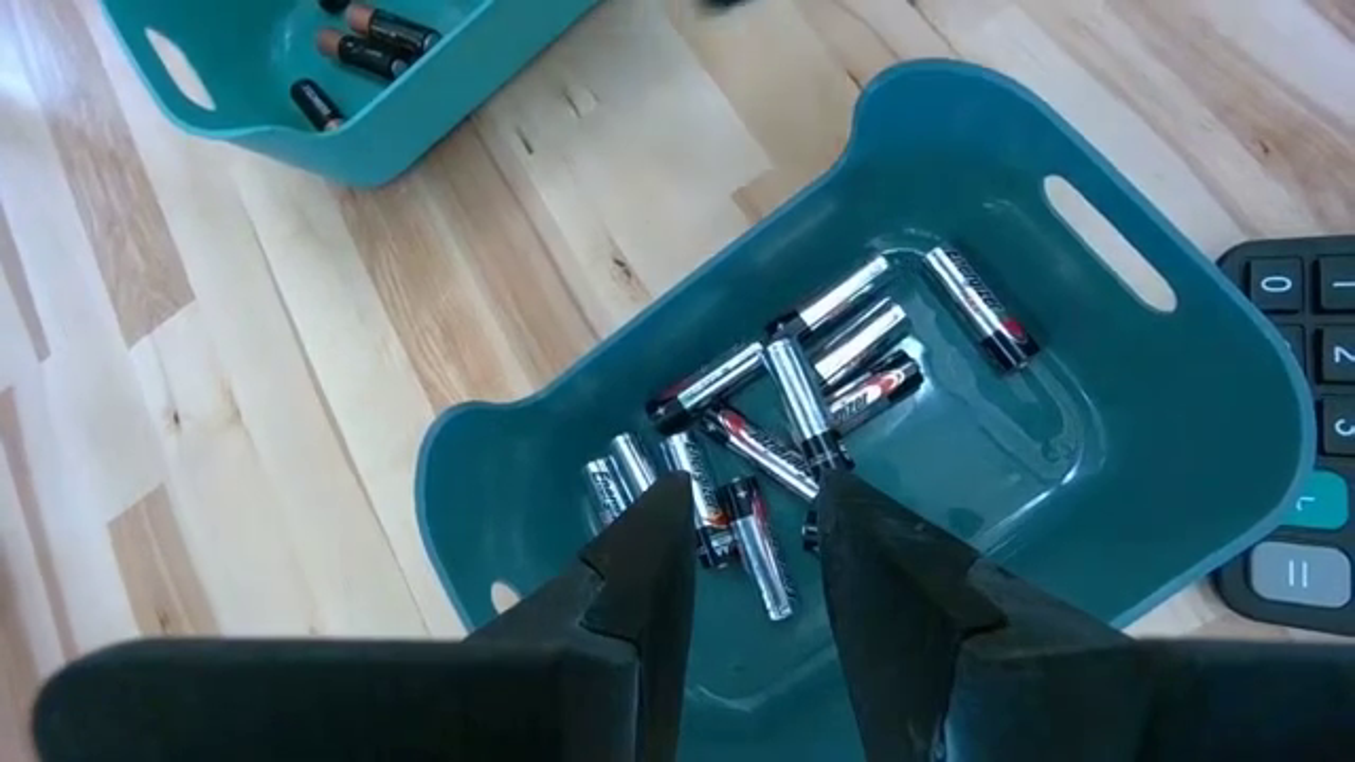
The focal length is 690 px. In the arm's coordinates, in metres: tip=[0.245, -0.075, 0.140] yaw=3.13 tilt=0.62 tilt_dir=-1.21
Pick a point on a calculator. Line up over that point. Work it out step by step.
Calculator: at (1281, 583)
Going straight down, the gripper lands at: (822, 528)
Gap right in the picture ≈ 0.130 m
Gap up in the picture ≈ -0.016 m
Picture right, in the arm's axes = (cos(yaw), sin(yaw)) = (cos(3.13), sin(3.13)) = (-1.000, 0.012)
Picture up, in the arm's axes = (-sin(yaw), cos(yaw)) = (-0.012, -1.000)
Move = gap right × picture right + gap up × picture up = 0.130 × (-1.000, 0.012) + (-0.016) × (-0.012, -1.000) = (-0.130, 0.018) m
New position = tip + move = (0.245, -0.075) + (-0.130, 0.018) = (0.115, -0.057) m
Distance to move = √((-0.130)² + 0.018²) = 0.131 m
Lined up to begin with (within 0.02 m)? 0.131 ≥ 0.02, so no
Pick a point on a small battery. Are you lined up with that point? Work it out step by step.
Small battery: at (1000, 331)
Going straight down, the gripper lands at: (822, 528)
Gap right in the picture ≈ 0.061 m
Gap up in the picture ≈ 0.064 m
Picture right, in the arm's axes = (cos(yaw), sin(yaw)) = (cos(3.13), sin(3.13)) = (-1.000, 0.012)
Picture up, in the arm's axes = (-sin(yaw), cos(yaw)) = (-0.012, -1.000)
Move = gap right × picture right + gap up × picture up = 0.061 × (-1.000, 0.012) + 0.064 × (-0.012, -1.000) = (-0.062, -0.063) m
New position = tip + move = (0.245, -0.075) + (-0.062, -0.063) = (0.183, -0.138) m
Distance to move = √((-0.062)² + (-0.063)²) = 0.088 m
Lined up (within 0.02 m)? 0.088 ≥ 0.02, so no
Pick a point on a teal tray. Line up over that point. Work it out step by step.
Teal tray: at (1108, 464)
Going straight down, the gripper lands at: (822, 528)
Gap right in the picture ≈ 0.092 m
Gap up in the picture ≈ 0.019 m
Picture right, in the arm's axes = (cos(yaw), sin(yaw)) = (cos(3.13), sin(3.13)) = (-1.000, 0.012)
Picture up, in the arm's axes = (-sin(yaw), cos(yaw)) = (-0.012, -1.000)
Move = gap right × picture right + gap up × picture up = 0.092 × (-1.000, 0.012) + 0.019 × (-0.012, -1.000) = (-0.092, -0.018) m
New position = tip + move = (0.245, -0.075) + (-0.092, -0.018) = (0.153, -0.093) m
Distance to move = √((-0.092)² + (-0.018)²) = 0.094 m
Lined up to begin with (within 0.02 m)? 0.094 ≥ 0.02, so no
